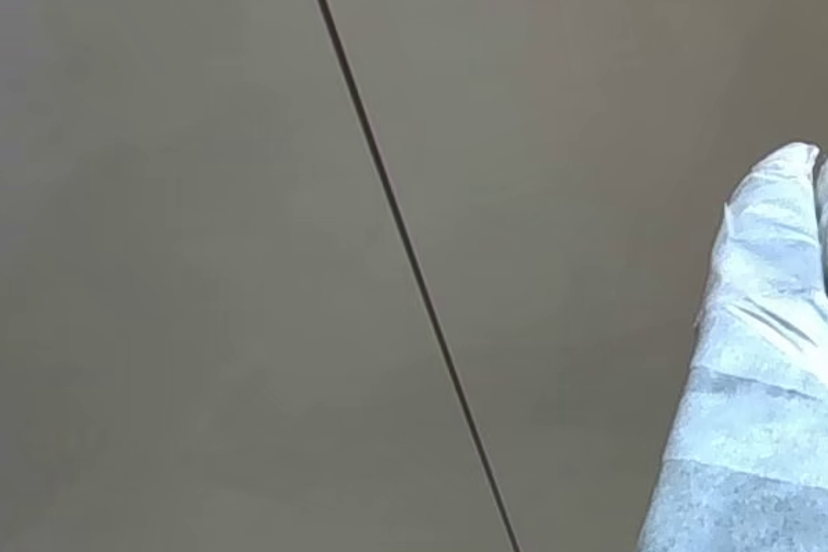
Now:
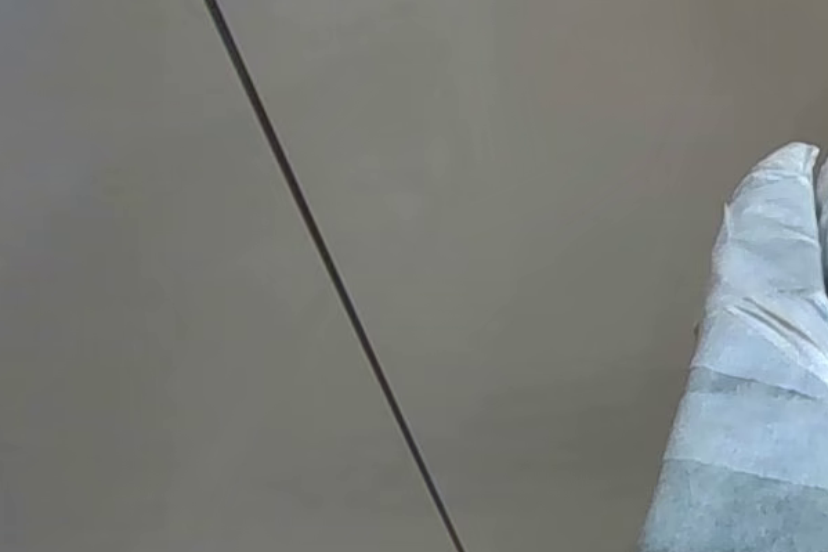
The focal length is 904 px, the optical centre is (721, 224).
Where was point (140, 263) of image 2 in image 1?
[210, 142]
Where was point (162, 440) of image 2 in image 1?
[218, 317]
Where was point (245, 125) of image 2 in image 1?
[305, 14]
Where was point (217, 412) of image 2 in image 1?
[267, 292]
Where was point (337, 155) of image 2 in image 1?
[381, 46]
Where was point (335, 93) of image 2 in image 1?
out of view
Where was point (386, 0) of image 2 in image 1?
out of view
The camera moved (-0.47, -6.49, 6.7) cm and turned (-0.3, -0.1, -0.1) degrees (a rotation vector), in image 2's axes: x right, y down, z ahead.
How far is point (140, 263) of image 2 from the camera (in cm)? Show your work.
Same point in image 1: (210, 142)
Lens distortion: small
With the camera's turn undone = (210, 142) rotated by (0.3, 0.1, 0.1) degrees = (212, 136)
Disparity in y = 136 - 263 = -127 px
Pixels from centre = 136 - 224 = -88 px
Depth = (focal length × move down - pixels from centre × move ahead) / disparity = (904 × (-6.49) - (-88) × 6.7) / (-127) = (-5866.96 - (-589.6)) / (-127) = -5277.36 / (-127) = 41.6 cm
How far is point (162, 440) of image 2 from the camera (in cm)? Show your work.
Same point in image 1: (218, 317)
Lens distortion: small
With the camera's turn undone = (218, 317) rotated by (0.3, 0.1, 0.1) degrees = (220, 311)
Disparity in y = 311 - 440 = -129 px
Pixels from centre = 311 - 224 = 87 px
Depth = (focal length × move down - pixels from centre × move ahead) / disparity = (904 × (-6.49) - 87 × 6.7) / (-129) = (-5866.96 - 582.9) / (-129) = -6449.86 / (-129) = 50.0 cm
